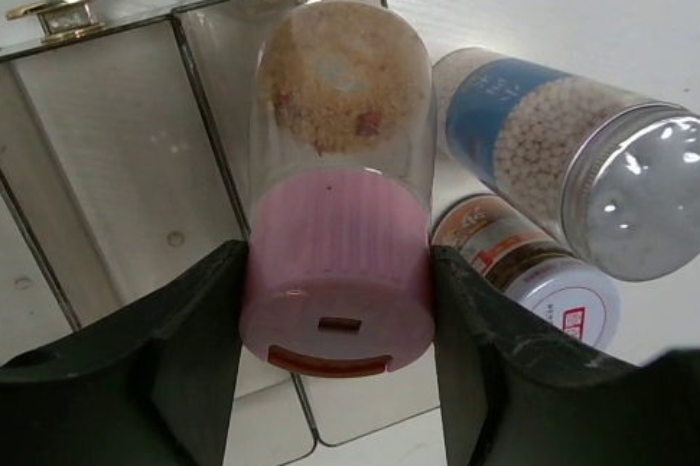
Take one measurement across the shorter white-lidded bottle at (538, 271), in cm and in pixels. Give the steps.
Actual size ≈ 10.5 cm
Opposite edges: (450, 209), (615, 326)
Size in pixels = √((615 - 450)² + (326 - 209)²) = 202 px
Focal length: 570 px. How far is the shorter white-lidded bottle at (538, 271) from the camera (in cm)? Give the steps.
Distance from the camera = focal length · actual size / size in pixels = 570 · 10.5 / 202 = 29.6 cm
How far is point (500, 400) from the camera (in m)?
0.075
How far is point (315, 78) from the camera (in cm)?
16.1
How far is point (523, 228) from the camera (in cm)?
28.9
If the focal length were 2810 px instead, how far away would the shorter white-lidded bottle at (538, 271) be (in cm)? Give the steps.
Distance from the camera = focal length · actual size / size in pixels = 2810 · 10.5 / 202 = 146.1 cm
